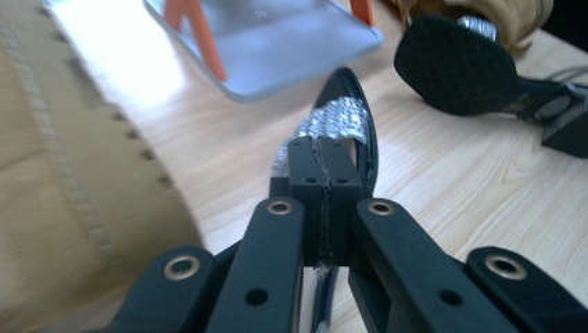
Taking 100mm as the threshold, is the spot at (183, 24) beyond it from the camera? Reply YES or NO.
YES.
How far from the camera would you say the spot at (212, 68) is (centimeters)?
Estimated at 31.8cm.
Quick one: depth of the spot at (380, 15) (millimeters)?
464mm.
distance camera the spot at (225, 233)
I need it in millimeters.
Looks like 231mm.
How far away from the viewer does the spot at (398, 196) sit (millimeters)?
It's roughly 270mm from the lens.
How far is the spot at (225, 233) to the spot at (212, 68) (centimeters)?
The distance is about 18.1cm.
